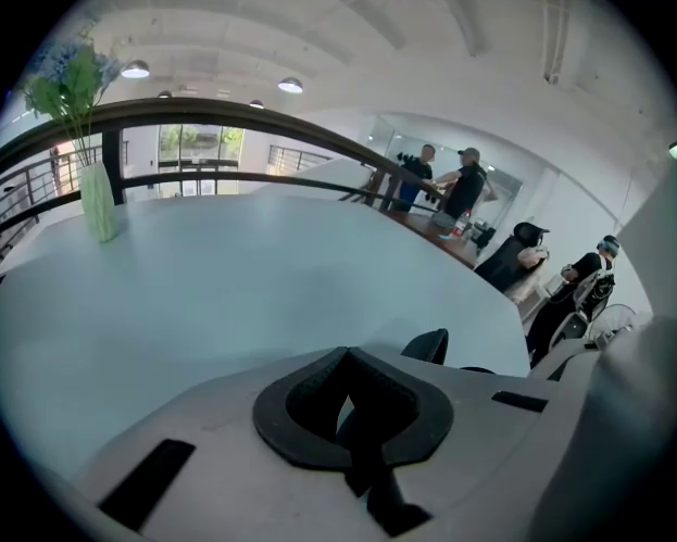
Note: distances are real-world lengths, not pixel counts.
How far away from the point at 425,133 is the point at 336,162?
9.029 ft

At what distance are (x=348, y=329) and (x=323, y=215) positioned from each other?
14.66 inches

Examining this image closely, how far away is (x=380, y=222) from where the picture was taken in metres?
0.602

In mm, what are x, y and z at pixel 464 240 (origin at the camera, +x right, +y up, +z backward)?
(987, 236, -1079)

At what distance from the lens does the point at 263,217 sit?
0.347 m

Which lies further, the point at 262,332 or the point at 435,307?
the point at 435,307

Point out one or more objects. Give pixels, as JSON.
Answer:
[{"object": "case", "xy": [429, 344]}]

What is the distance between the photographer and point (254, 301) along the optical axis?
17.6 cm

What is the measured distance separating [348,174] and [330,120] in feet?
7.944

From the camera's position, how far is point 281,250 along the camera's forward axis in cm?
27.1

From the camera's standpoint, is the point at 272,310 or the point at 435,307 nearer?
the point at 272,310

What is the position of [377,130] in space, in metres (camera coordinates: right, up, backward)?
(1.053, 3.885, -3.614)

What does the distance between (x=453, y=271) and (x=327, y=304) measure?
0.427m

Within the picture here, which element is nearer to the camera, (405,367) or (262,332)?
(405,367)

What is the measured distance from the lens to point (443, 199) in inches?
68.83

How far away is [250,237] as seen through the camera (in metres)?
0.270

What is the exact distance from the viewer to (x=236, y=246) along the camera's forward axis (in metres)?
0.240

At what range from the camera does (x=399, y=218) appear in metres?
0.914
